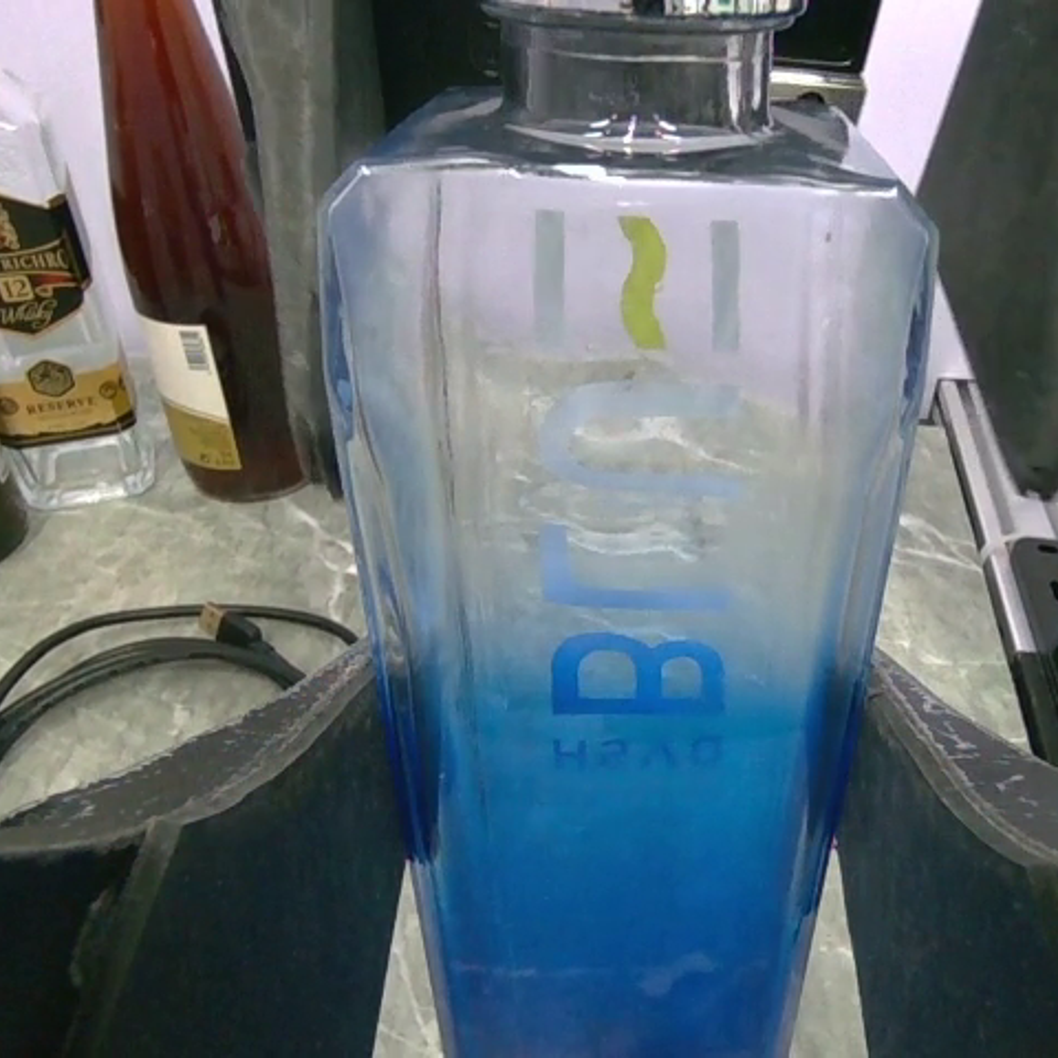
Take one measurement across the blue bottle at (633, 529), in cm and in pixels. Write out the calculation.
True span ≈ 6.1 cm
Edges: (353, 529), (895, 529)
Apparent span = 895 − 353 = 542 px
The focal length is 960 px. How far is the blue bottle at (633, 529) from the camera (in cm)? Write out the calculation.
Depth = focal length × true span ÷ apparent span = 960 × 6.1 ÷ 542 = 10.8 cm
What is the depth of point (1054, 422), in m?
0.12
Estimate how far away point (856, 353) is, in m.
0.09
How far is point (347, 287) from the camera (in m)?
0.09
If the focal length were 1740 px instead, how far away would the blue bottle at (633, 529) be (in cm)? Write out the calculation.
Depth = focal length × true span ÷ apparent span = 1740 × 6.1 ÷ 542 = 19.6 cm
